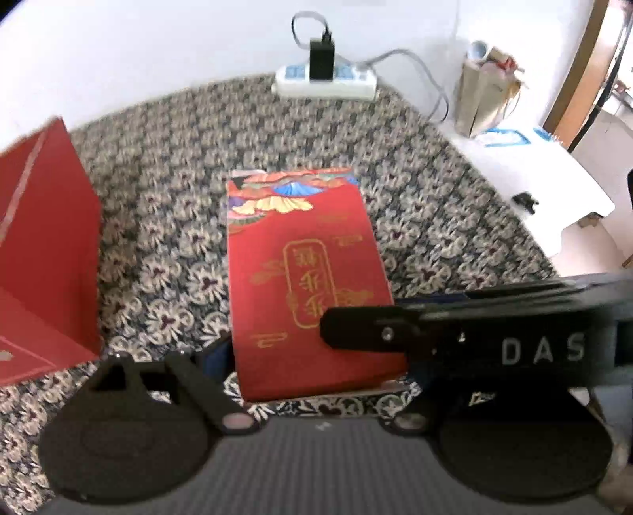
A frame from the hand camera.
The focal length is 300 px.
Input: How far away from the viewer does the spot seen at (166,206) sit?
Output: Maybe 278 millimeters.
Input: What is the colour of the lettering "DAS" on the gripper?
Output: The lettering is light grey.
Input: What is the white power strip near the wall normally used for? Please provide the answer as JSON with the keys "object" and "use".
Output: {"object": "power strip", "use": "supplying electricity to several plugged-in devices"}
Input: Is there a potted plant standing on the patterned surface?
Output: No, there is not.
